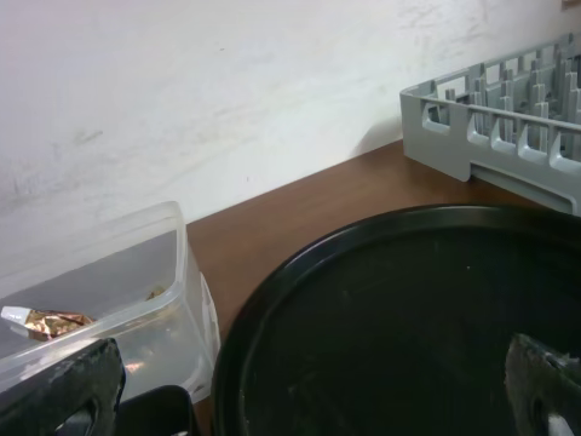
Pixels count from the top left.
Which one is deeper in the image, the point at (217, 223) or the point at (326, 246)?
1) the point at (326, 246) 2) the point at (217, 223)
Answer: 2
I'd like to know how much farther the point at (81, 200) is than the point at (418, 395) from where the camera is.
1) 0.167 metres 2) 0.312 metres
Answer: 2
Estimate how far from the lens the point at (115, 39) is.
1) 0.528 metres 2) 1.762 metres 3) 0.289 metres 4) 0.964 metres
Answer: 1
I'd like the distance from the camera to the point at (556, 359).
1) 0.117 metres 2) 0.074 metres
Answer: 2
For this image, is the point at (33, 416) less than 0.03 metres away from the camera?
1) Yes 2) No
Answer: 2
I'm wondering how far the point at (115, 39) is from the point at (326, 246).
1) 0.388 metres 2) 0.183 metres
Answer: 1
